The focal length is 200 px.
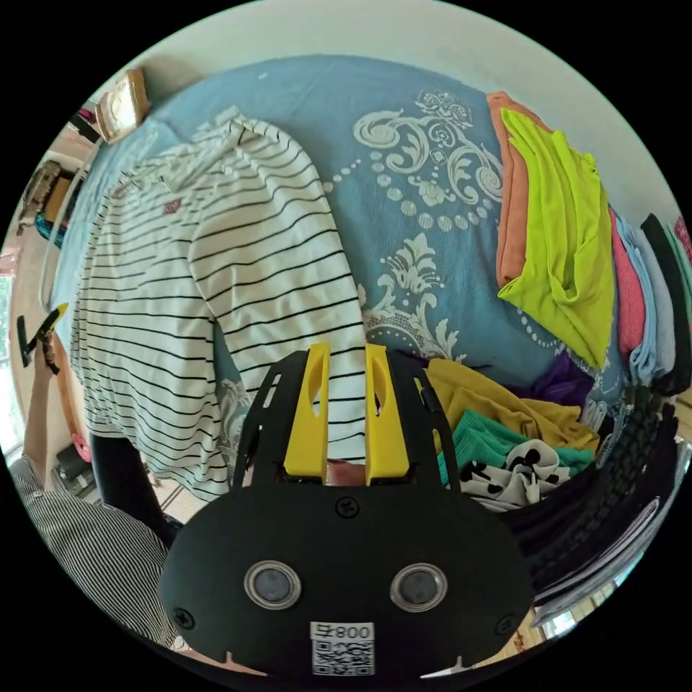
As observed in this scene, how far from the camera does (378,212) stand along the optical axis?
0.190 meters

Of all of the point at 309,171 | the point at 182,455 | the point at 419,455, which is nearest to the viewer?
the point at 419,455

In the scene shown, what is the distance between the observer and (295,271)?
7.82 inches

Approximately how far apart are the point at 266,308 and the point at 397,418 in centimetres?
18.1

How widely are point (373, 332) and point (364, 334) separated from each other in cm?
1.5

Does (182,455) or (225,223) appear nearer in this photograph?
(225,223)

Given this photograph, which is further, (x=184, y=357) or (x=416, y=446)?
(x=184, y=357)

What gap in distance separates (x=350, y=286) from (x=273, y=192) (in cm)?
13.7

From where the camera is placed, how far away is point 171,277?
0.179 metres

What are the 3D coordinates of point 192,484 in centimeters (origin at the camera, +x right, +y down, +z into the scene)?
(-26.0, 21.8, 23.3)

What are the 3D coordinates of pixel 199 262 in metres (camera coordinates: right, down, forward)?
(-0.168, -0.101, 0.179)

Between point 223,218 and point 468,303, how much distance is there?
0.286m

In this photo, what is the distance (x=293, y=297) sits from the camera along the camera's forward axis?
0.202m

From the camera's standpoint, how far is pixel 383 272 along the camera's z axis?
0.663 feet

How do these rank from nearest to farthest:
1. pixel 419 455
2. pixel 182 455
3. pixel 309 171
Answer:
pixel 419 455 → pixel 309 171 → pixel 182 455

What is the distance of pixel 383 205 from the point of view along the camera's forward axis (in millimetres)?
189

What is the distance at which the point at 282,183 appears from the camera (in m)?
0.167

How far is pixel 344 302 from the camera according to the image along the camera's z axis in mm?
200

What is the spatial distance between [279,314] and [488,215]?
0.945ft

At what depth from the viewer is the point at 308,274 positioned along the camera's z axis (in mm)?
199

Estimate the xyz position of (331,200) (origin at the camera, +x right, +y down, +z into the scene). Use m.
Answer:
(-0.019, -0.169, 0.188)

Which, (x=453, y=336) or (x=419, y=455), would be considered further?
(x=453, y=336)

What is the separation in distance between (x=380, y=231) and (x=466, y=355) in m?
0.170
